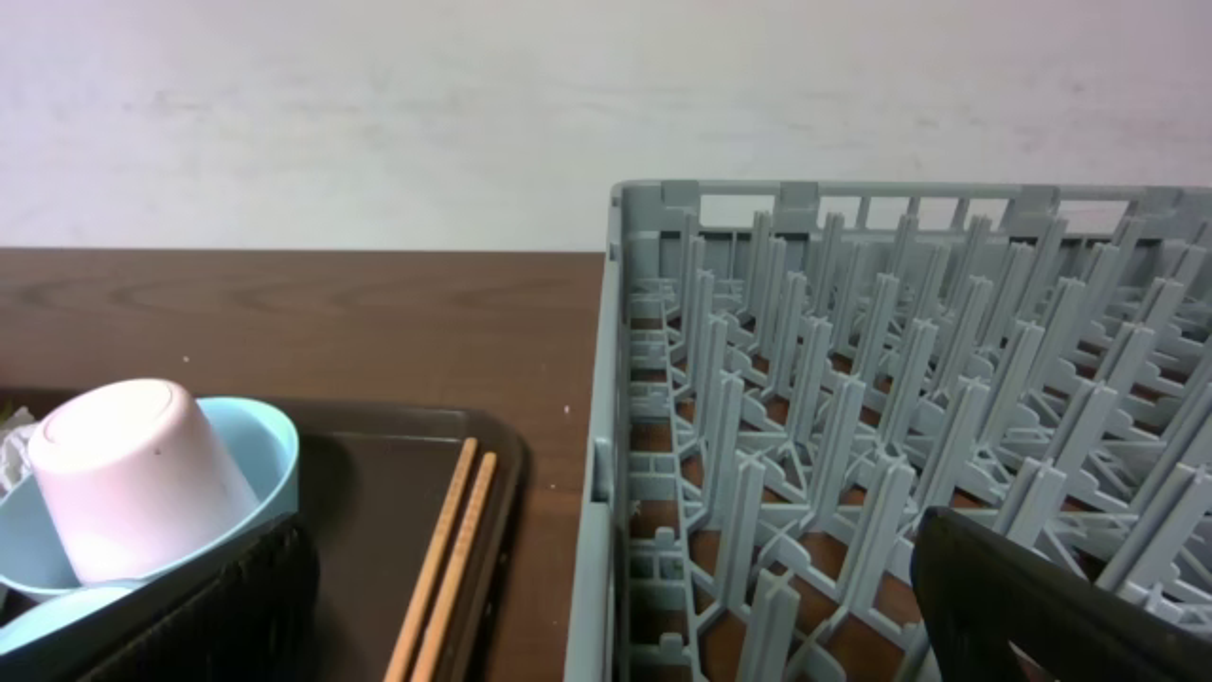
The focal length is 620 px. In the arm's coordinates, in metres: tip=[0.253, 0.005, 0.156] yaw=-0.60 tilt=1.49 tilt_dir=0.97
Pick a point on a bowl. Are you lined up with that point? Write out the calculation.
Bowl: pixel (266, 455)
Going straight down, the gripper lands: below the picture
Error right in the picture ≈ -0.175 m
Error up in the picture ≈ 0.177 m
Picture right, in the arm's axes = (cos(yaw), sin(yaw)) = (cos(-0.60), sin(-0.60)) = (0.825, -0.565)
Picture up, in the arm's axes = (-sin(yaw), cos(yaw)) = (0.565, 0.825)
Move = error right * picture right + error up * picture up = -0.175 * (0.825, -0.565) + 0.177 * (0.565, 0.825) = (-0.044, 0.245) m
New position = tip + move = (0.253, 0.005) + (-0.044, 0.245) = (0.209, 0.250) m
Length of the move = sqrt((-0.044)^2 + 0.245^2) = 0.249 m
Lined up (within 0.02 m)? 0.249 >= 0.02, so no
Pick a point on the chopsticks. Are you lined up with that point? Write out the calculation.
Chopsticks: pixel (455, 573)
Going straight down, the gripper lands: below the picture
Error right in the picture ≈ -0.070 m
Error up in the picture ≈ 0.128 m
Picture right, in the arm's axes = (cos(yaw), sin(yaw)) = (cos(-0.60), sin(-0.60)) = (0.825, -0.565)
Picture up, in the arm's axes = (-sin(yaw), cos(yaw)) = (0.565, 0.825)
Move = error right * picture right + error up * picture up = -0.070 * (0.825, -0.565) + 0.128 * (0.565, 0.825) = (0.015, 0.145) m
New position = tip + move = (0.253, 0.005) + (0.015, 0.145) = (0.268, 0.150) m
Length of the move = sqrt(0.015^2 + 0.145^2) = 0.146 m
Lined up (within 0.02 m)? 0.146 >= 0.02, so no
